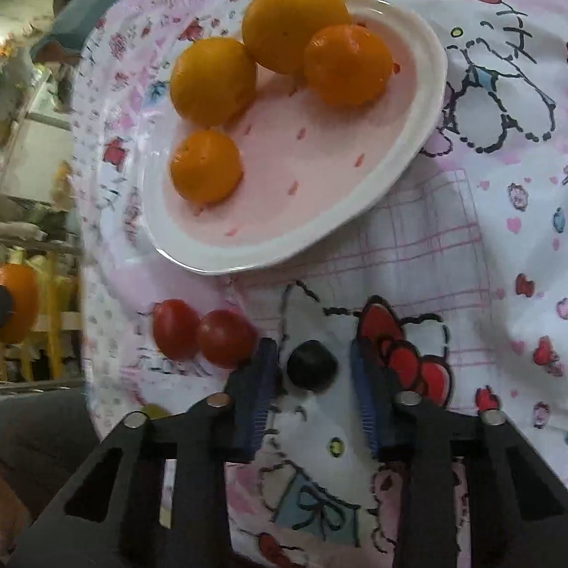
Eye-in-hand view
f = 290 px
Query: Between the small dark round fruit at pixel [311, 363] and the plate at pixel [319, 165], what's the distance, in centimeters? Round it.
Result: approx. 9 centimeters
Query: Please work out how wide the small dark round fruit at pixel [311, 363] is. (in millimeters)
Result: approx. 22 millimeters
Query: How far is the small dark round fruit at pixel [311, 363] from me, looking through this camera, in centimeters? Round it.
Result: approx. 12 centimeters
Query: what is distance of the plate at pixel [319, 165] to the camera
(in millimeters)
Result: approx. 135 millimeters
